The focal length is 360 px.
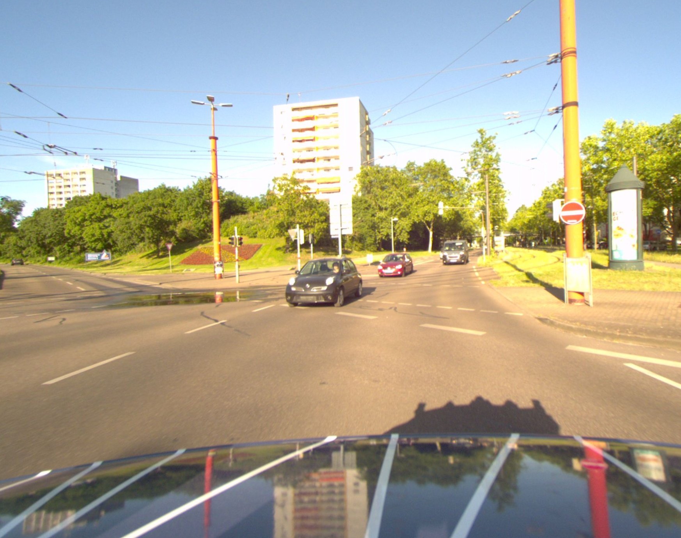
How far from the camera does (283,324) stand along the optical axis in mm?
9270

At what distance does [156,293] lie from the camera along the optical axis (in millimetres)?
19317

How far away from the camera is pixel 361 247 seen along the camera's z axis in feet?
209

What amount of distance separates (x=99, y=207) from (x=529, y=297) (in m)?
67.1

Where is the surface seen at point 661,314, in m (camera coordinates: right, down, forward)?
(7.39, 1.06, 7.15)

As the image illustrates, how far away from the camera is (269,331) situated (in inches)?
328

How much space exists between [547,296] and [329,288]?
692 centimetres

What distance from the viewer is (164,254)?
5513cm

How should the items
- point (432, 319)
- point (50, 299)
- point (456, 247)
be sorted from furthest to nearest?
point (456, 247) → point (50, 299) → point (432, 319)

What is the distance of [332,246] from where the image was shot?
58.7m

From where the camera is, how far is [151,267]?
48.8m

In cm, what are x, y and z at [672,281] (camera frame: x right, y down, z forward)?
(1284, 50, 1192)

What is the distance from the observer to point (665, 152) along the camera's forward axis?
29.6 m

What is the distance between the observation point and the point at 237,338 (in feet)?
25.8

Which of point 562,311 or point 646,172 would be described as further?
point 646,172

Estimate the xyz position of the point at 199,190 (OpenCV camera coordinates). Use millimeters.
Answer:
(-20443, -11903, 56961)

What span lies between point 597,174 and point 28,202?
50.0 meters

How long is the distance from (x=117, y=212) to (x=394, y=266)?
55791mm

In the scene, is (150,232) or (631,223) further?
(150,232)

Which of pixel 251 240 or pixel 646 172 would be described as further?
pixel 251 240

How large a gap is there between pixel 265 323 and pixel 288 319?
636mm

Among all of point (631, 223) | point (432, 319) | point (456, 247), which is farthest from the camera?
point (456, 247)

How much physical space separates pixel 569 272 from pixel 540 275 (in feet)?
5.56
